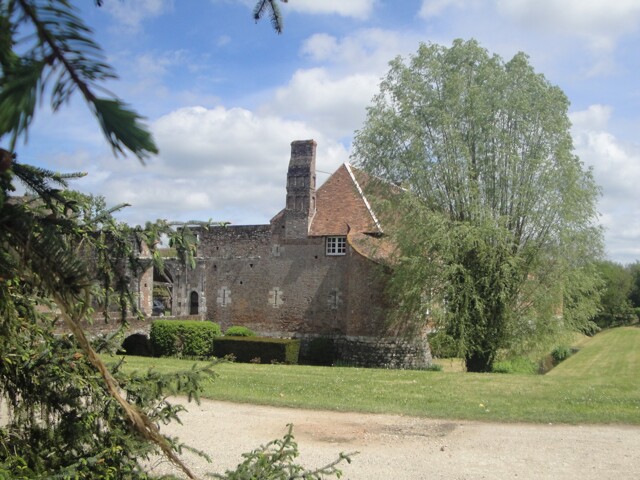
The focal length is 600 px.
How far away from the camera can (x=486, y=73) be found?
1836 centimetres

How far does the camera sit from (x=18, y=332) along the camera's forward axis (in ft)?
12.7

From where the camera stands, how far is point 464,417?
9.77 meters

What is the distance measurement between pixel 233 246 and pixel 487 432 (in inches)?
740

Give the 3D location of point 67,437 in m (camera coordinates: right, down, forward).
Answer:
(-1.58, 1.23, 3.73)

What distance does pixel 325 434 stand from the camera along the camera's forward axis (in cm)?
846

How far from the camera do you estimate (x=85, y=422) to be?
3.75m

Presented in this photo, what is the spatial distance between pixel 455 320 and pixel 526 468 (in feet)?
35.1

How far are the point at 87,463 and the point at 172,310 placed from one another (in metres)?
24.0

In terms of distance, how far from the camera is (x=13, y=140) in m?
1.20

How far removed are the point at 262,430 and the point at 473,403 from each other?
170 inches

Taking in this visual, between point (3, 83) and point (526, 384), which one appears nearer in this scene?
point (3, 83)

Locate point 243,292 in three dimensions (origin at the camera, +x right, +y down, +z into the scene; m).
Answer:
(-3.31, 2.27, 25.77)

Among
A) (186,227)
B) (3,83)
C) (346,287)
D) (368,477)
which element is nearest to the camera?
(3,83)

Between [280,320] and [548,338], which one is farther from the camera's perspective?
[280,320]

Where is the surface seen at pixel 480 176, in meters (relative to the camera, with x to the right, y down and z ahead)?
(5.02, -1.99, 18.66)

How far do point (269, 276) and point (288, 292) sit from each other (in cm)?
113

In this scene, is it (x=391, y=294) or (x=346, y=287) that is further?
(x=346, y=287)

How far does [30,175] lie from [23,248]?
96 cm

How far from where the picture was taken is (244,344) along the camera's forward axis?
21.7 meters

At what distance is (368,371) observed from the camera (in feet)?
51.6

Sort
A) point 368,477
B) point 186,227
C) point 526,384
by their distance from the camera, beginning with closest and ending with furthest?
point 186,227, point 368,477, point 526,384

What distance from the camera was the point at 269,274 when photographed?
2536cm
